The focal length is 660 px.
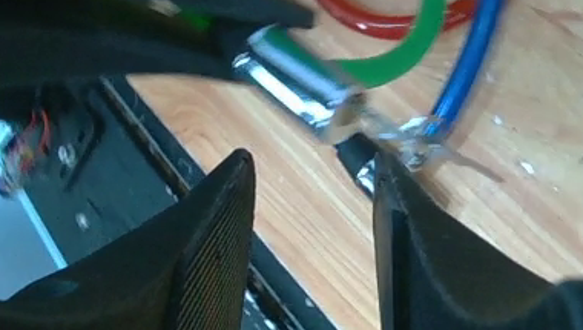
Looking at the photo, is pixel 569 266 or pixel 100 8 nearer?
pixel 100 8

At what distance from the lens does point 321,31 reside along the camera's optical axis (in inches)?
14.88

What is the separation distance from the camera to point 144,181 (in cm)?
48.1

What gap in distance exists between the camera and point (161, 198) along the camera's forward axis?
1.541ft

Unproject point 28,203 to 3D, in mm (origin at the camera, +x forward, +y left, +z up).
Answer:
(573, 217, -30)

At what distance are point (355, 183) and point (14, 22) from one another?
0.205 metres

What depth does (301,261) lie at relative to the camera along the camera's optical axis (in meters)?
0.389

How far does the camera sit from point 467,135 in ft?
1.053

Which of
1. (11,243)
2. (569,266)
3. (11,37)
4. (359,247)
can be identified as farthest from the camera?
(11,243)

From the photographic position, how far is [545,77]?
0.968ft

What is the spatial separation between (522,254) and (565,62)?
0.090m

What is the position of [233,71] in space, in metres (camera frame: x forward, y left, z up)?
(0.212, 0.018, 0.030)

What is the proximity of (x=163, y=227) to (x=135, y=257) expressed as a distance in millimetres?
12

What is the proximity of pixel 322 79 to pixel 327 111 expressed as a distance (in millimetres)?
10

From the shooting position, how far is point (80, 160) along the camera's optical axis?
52.2 centimetres

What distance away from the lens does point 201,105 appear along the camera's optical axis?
1.457 ft

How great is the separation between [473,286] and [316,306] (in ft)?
1.030

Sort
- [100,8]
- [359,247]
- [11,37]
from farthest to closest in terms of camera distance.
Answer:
1. [359,247]
2. [100,8]
3. [11,37]

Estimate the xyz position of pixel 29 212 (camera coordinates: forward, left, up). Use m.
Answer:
(0.573, 0.215, -0.037)

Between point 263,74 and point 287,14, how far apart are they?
0.023m

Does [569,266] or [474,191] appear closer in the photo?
[569,266]

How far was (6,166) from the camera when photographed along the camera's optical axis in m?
0.585

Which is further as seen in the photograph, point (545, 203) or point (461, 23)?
point (461, 23)
